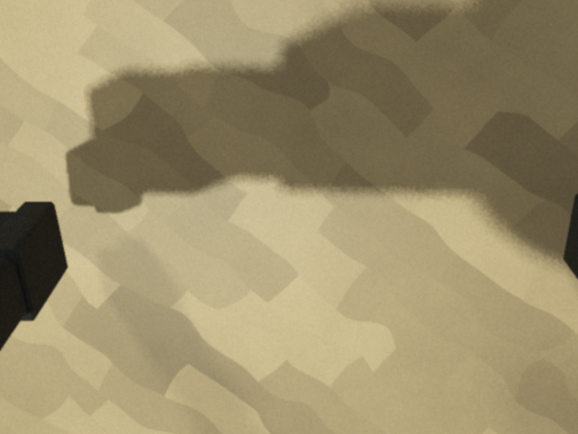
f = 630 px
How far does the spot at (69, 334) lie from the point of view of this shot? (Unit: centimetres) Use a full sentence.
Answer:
The range from the camera to the spot at (69, 334) is 17 cm.
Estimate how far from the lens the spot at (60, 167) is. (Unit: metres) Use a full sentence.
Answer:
Seen from the camera, the spot at (60, 167) lies at a depth of 0.16 m.
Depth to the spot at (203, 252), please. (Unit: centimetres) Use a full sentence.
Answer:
In this image, the depth of the spot at (203, 252) is roughly 16 cm.
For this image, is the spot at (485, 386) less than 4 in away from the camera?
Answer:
No
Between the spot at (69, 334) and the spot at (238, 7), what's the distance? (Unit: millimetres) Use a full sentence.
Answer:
A straight line from the spot at (69, 334) to the spot at (238, 7) would be 99 mm long.
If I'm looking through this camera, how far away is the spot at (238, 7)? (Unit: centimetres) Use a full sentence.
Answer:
The distance from the camera to the spot at (238, 7) is 14 cm.
